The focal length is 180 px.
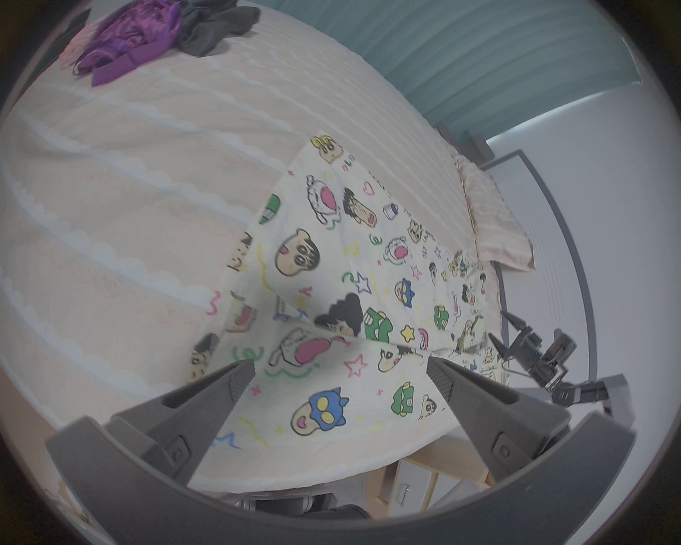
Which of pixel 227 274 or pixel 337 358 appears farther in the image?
pixel 337 358

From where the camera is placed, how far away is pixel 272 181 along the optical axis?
0.173m

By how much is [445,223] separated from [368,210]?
31.0cm

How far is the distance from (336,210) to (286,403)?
0.198 metres

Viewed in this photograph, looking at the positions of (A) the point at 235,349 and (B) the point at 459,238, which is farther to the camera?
(B) the point at 459,238

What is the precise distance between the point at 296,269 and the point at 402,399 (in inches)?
7.98

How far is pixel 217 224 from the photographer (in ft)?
0.442

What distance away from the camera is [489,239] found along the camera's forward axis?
607mm

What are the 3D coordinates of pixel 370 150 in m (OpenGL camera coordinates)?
(0.058, 0.231, -0.307)

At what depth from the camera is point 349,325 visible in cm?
17.1

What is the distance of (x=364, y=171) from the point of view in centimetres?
25.7

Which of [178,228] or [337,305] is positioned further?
[337,305]

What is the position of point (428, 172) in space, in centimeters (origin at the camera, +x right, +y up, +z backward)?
(26.7, 30.2, -48.3)

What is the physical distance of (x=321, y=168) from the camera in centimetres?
20.9

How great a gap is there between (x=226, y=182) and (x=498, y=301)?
109.1 centimetres

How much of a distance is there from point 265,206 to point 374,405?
0.234 metres

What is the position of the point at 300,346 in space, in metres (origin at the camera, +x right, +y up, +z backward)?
(-0.033, -0.060, -0.143)

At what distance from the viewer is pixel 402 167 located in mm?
368

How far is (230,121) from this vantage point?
15.4cm

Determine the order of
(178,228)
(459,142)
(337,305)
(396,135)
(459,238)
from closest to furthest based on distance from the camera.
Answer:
(178,228)
(337,305)
(396,135)
(459,238)
(459,142)

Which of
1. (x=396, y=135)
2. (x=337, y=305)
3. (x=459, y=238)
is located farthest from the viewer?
(x=459, y=238)

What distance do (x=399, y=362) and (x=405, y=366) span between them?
0.016 meters

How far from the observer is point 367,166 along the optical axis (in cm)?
28.3
